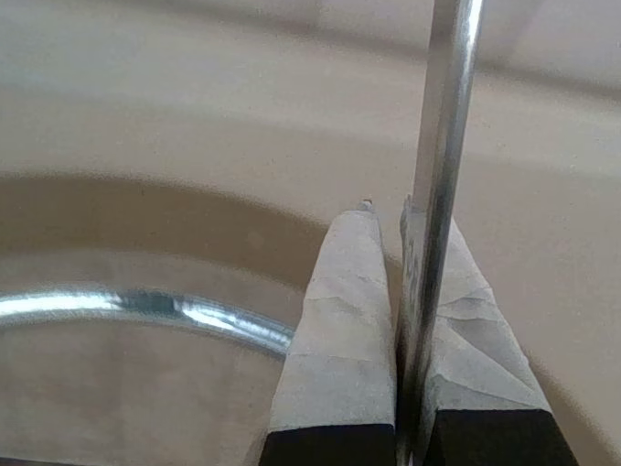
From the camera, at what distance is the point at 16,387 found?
148 millimetres

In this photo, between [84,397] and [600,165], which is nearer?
[84,397]

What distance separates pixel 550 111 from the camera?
0.26 meters

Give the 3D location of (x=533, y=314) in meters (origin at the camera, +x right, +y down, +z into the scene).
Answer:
(0.081, 0.030, 0.211)

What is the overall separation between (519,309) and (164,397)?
12.7 cm

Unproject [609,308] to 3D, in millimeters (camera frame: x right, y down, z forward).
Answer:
(114, 29, 220)

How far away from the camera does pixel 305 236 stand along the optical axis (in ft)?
0.67

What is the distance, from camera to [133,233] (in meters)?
0.18

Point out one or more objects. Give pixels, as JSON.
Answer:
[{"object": "rod", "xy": [454, 62]}]

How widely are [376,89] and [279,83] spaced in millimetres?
39

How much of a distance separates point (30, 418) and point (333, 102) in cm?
15.9

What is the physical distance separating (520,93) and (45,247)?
194 millimetres

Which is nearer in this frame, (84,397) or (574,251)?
(84,397)

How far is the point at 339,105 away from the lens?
24.5 centimetres

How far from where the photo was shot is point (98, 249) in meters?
0.17

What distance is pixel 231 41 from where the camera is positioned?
0.23m

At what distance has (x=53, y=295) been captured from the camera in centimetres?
16.3
